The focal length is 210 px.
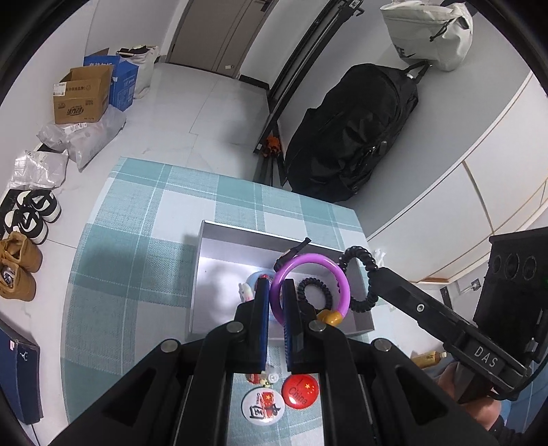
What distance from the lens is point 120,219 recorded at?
0.192 meters

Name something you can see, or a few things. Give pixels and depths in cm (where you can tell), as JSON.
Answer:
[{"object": "white badge", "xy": [262, 405], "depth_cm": 15.0}, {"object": "red badge", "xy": [299, 386], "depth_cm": 17.5}, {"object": "purple ring bracelet", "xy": [328, 271]}, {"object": "teal checked cloth", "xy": [137, 268], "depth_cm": 17.7}, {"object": "grey box", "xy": [202, 268]}, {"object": "black bag", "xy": [352, 137], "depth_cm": 41.9}]

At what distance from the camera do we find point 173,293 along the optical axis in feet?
0.605

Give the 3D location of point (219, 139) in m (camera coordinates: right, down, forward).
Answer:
(-0.301, -0.523, 1.067)

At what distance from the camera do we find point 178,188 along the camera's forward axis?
254 millimetres

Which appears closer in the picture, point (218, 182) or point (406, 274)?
point (218, 182)

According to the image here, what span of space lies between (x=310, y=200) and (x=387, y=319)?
248mm

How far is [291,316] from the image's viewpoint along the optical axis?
0.278ft

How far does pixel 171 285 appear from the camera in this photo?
0.614ft

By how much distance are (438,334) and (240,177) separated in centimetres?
97.3

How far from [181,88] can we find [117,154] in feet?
3.182

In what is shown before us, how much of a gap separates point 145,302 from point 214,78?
7.324 ft

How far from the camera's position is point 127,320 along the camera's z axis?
0.477ft

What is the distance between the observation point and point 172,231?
0.719 ft

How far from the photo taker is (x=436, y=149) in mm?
336

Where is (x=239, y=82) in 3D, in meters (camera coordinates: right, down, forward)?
(-0.365, -1.615, 1.815)

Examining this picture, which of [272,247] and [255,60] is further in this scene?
[255,60]

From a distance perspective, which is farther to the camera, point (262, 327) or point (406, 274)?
point (406, 274)
